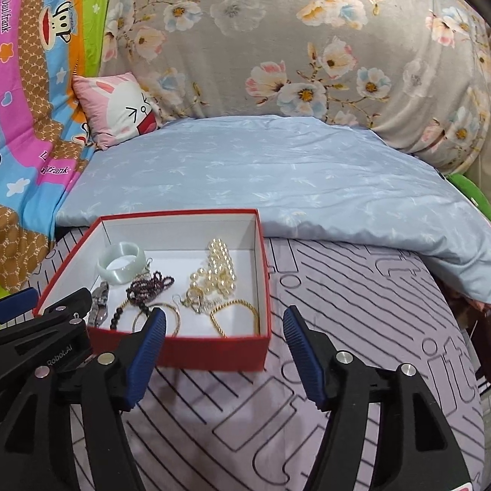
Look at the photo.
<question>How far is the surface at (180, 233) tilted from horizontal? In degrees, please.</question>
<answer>86</answer>
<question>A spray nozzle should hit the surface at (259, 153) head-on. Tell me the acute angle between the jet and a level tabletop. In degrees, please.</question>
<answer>89</answer>
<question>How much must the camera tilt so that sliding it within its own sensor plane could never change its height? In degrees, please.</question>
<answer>51</answer>
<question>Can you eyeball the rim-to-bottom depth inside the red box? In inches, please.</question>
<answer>2.5</answer>
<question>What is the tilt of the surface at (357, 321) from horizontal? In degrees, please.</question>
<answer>0</answer>
